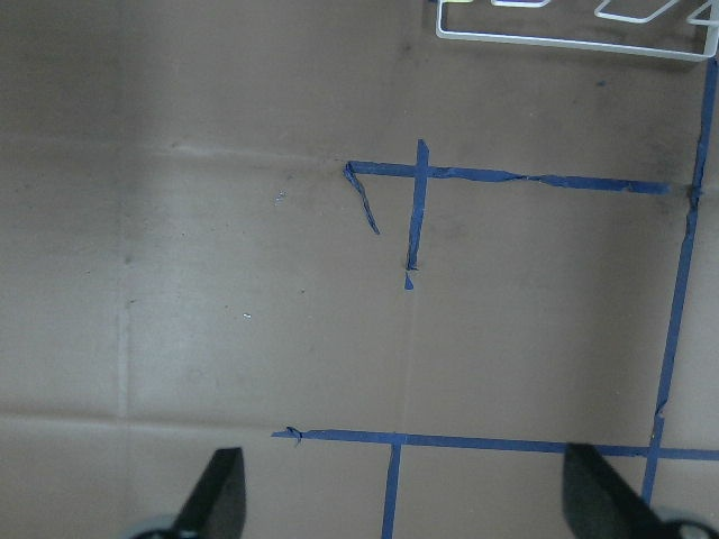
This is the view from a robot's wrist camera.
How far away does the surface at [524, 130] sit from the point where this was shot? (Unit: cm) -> The surface at [524, 130] has a depth from the camera of 44.1cm.
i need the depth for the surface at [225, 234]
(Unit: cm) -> In camera coordinates, the surface at [225, 234] has a depth of 44.9cm.
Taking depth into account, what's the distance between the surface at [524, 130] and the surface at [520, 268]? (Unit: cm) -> From the surface at [524, 130] to the surface at [520, 268] it is 11.8cm.
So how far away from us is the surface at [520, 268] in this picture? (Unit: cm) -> The surface at [520, 268] appears at a camera distance of 45.9cm.
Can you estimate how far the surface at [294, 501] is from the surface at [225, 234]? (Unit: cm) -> The surface at [294, 501] lies at a distance from the surface at [225, 234] of about 25.6cm.
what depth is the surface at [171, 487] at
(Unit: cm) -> The surface at [171, 487] sits 48.2cm from the camera.
